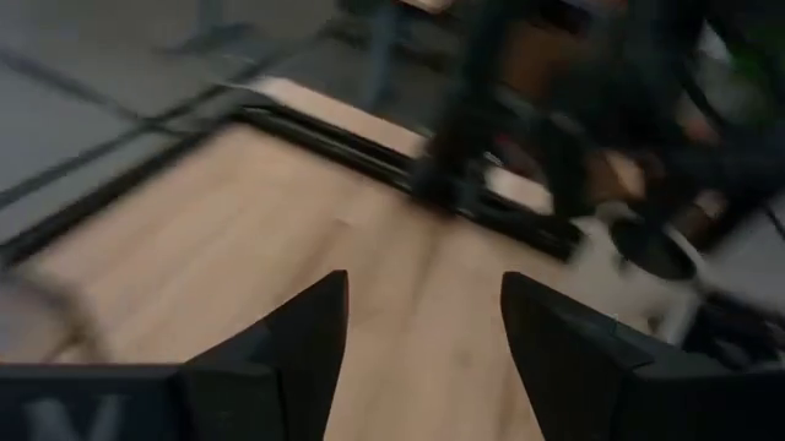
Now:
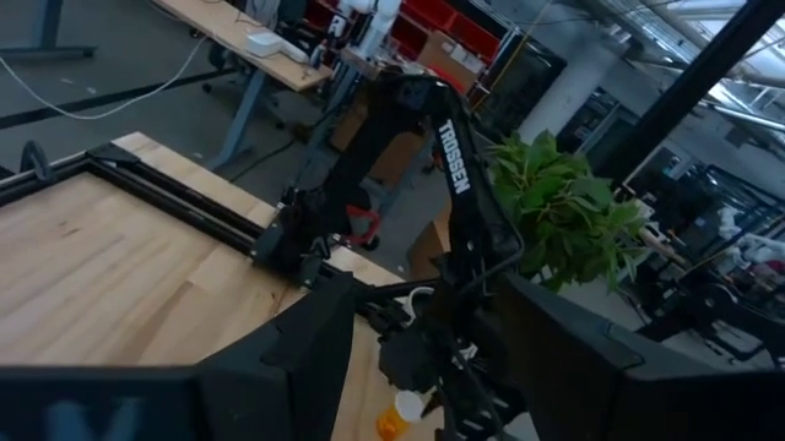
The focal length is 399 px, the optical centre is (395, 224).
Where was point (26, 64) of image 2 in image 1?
[202, 49]
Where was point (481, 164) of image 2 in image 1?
moved
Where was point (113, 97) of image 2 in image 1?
[267, 63]
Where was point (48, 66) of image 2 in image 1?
[217, 47]
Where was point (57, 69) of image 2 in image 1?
[223, 48]
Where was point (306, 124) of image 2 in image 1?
[443, 53]
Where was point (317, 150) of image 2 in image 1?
[458, 77]
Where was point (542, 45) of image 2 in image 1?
out of view
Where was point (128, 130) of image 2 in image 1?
hidden
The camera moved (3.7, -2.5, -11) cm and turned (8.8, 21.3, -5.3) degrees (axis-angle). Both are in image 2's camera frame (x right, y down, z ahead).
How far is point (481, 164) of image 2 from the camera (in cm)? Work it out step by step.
Match in image 1: it moved, so can't triangulate
Depth: about 45.6 cm
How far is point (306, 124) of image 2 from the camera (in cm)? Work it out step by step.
Match in image 1: (443, 53)
Lens distortion: small
Corrected for the turn = (443, 53) rotated by (-8.8, -21.3, 5.3) degrees = (306, 118)
Disparity in y = 118 - 124 = -6 px, too small to triangulate
Depth: about 348.6 cm
